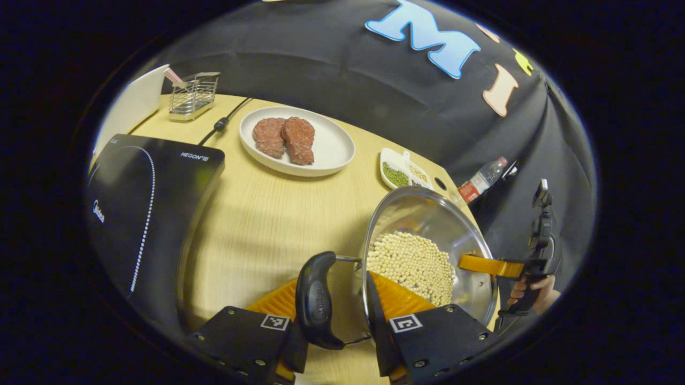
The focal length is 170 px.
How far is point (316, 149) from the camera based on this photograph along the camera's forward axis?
0.979ft

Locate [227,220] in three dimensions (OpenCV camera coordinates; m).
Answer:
(-0.125, 0.028, 0.154)

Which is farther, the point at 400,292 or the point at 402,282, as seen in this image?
the point at 402,282

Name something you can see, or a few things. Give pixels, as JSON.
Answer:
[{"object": "induction cooktop", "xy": [144, 208]}]

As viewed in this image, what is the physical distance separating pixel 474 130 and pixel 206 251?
2.846 ft

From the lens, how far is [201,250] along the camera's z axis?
0.12 metres

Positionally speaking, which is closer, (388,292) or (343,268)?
(388,292)

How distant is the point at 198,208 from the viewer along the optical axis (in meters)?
0.11

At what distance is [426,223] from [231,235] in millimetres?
268

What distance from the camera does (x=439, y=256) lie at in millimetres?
237

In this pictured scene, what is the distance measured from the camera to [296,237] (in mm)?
181

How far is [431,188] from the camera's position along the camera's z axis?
1.271 feet

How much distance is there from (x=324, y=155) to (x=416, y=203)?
0.18 m

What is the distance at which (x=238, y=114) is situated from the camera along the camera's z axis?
0.29 meters

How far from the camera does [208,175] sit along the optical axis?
4.99 inches

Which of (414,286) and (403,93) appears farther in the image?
(403,93)

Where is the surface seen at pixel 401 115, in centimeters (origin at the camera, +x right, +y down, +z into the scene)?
(19.0, -29.6, 46.8)

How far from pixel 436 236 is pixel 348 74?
1.595 ft
